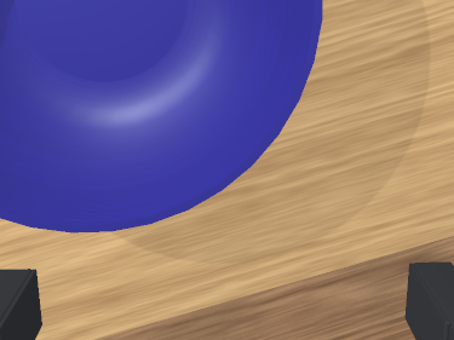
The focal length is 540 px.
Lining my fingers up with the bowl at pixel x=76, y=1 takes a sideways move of 0.061 metres to the left.
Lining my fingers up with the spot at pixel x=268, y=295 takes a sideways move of 0.021 metres to the right.
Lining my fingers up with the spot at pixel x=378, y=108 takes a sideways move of 0.069 metres to the right.
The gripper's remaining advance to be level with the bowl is 0.123 metres.
